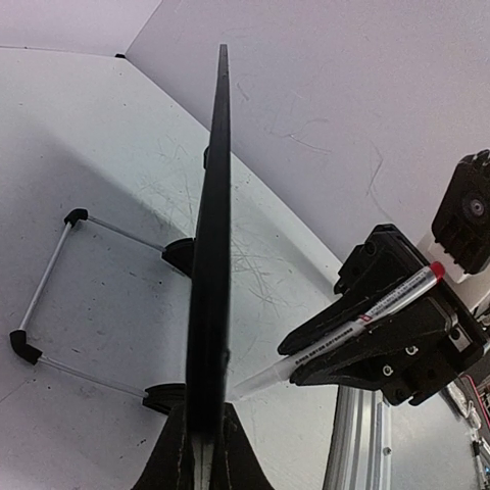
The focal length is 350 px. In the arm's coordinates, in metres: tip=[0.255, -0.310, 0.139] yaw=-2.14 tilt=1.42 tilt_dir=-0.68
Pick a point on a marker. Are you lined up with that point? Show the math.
Marker: pixel (359, 320)
Going straight down, the gripper lands at: (66, 481)
Error right in the image ≈ 0.068 m
Error up in the image ≈ 0.051 m
Image right, in the arm's axes = (cos(yaw), sin(yaw)) = (cos(-2.14), sin(-2.14)) = (-0.539, -0.842)
Image up, in the arm's axes = (-sin(yaw), cos(yaw)) = (0.842, -0.539)
Move = error right × image right + error up × image up = 0.068 × (-0.539, -0.842) + 0.051 × (0.842, -0.539) = (0.006, -0.085) m
New position = tip + move = (0.255, -0.310) + (0.006, -0.085) = (0.261, -0.395) m
Length of the move = √(0.006² + (-0.085)²) = 0.085 m
Lined up (within 0.02 m)? 0.085 ≥ 0.02, so no
